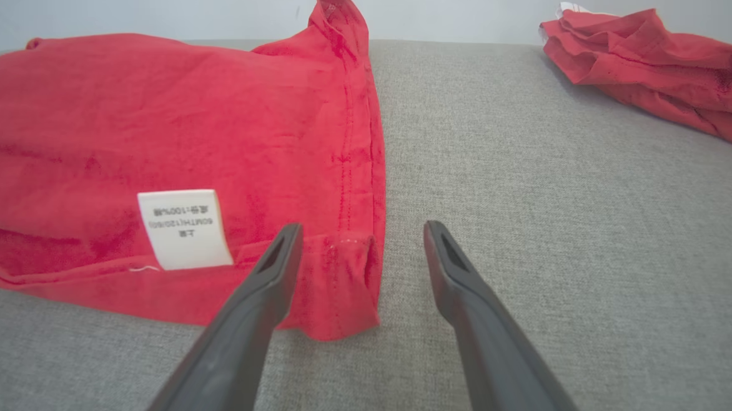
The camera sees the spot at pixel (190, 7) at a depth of 20.5 inches.
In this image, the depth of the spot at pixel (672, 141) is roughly 8.1 inches.
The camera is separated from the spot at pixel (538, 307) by 4.9 inches.
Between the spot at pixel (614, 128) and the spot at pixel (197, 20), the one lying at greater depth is the spot at pixel (197, 20).
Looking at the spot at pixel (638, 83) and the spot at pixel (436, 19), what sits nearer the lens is the spot at pixel (638, 83).
